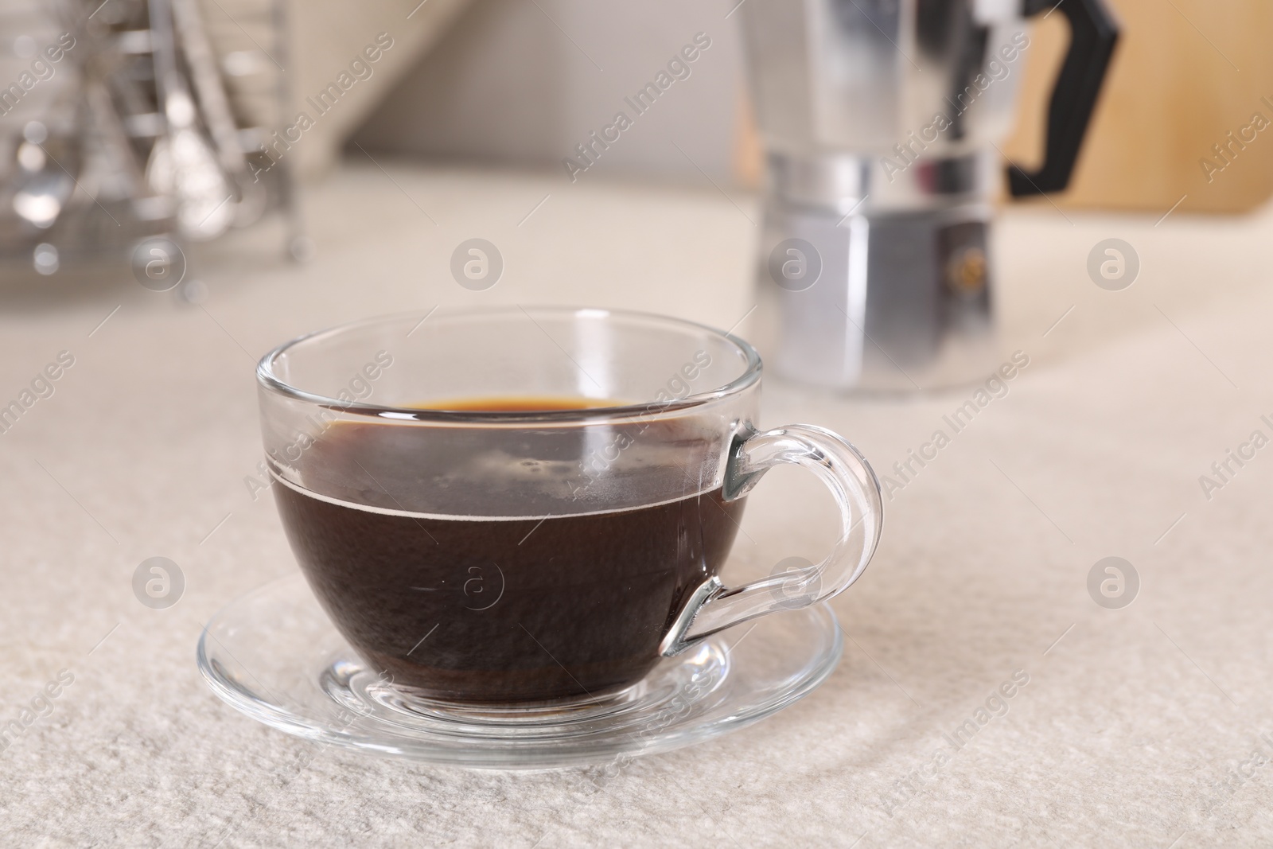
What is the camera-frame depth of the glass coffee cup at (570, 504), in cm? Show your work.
Opposite edges: (287, 539), (873, 473)
Physical span parallel to the image plane: about 11.2 cm
Apparent span = sqrt((873 - 287)^2 + (539 - 473)^2) = 590 px
Focal length: about 2890 px
Distance = focal length * physical span / apparent span = 2890 * 11.2 / 590 = 54.9 cm
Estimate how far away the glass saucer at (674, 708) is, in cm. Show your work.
Opposite edges: (196, 647), (825, 679)
Physical span parallel to the image plane: about 12.2 cm
Apparent span = sqrt((825 - 196)^2 + (679 - 647)^2) = 630 px
Distance = focal length * physical span / apparent span = 2890 * 12.2 / 630 = 56.0 cm
